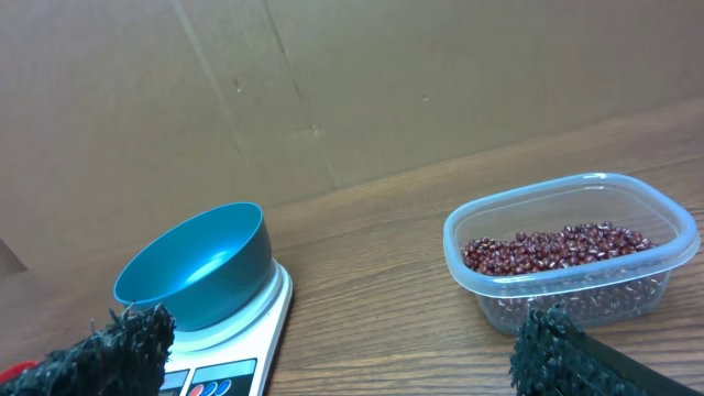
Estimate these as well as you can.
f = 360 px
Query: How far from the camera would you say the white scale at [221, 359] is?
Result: The white scale sits about 33.7 centimetres away.
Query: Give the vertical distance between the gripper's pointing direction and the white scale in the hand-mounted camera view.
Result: Roughly 21.0 centimetres down.
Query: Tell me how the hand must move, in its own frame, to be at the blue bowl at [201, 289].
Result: It's 13.5 centimetres left, 14.0 centimetres down and 18.6 centimetres forward in the gripper's frame.
